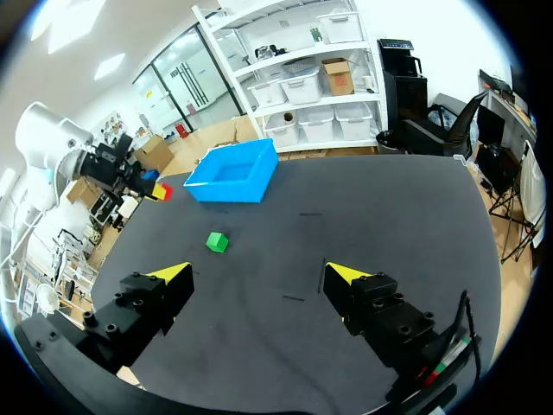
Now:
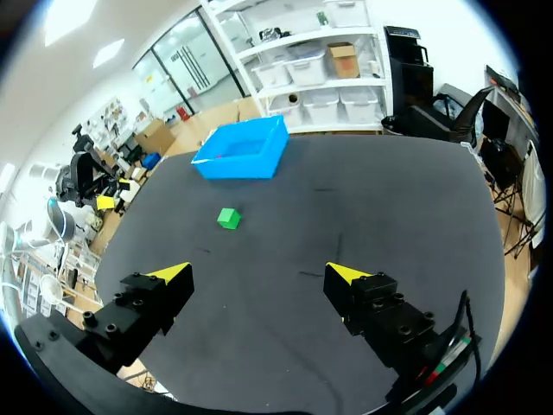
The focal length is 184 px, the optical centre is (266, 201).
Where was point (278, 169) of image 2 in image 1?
[267, 193]
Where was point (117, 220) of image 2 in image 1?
[114, 235]
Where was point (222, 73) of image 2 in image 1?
[220, 90]
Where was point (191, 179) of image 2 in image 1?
[183, 202]
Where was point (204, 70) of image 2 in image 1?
[202, 87]
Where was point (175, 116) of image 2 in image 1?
[174, 133]
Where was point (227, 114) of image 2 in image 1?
[224, 133]
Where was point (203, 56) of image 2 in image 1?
[202, 73]
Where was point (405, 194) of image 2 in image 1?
[394, 215]
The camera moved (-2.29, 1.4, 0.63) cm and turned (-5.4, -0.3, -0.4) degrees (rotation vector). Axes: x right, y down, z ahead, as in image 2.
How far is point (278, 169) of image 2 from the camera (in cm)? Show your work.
In image 1: (267, 193)
Lens distortion: small
With the camera's turn undone = (267, 193) rotated by (5.4, 0.3, 0.4) degrees = (268, 176)
Disparity in x = 268 − 278 = -10 px
Pixels from centre = 268 − 266 = 2 px
Depth = (focal length × move right − pixels from centre × move ahead) ÷ disparity = (184 × (-2.29) − 2 × 0.63) ÷ (-10) = (-421.36 − 1.26) ÷ (-10) = -422.62 ÷ (-10) = 42.3 cm
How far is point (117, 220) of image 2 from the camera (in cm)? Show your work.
In image 1: (114, 235)
Lens distortion: too large to triangulate
Depth ≈ 225.9 cm
